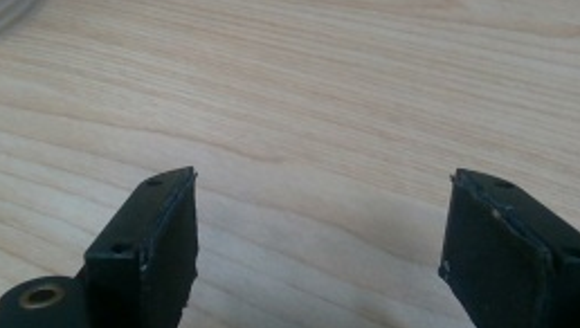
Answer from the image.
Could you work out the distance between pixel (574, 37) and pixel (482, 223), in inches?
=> 5.2
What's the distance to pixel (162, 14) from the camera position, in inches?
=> 7.3
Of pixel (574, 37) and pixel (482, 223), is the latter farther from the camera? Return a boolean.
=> false
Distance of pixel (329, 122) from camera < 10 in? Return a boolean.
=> true
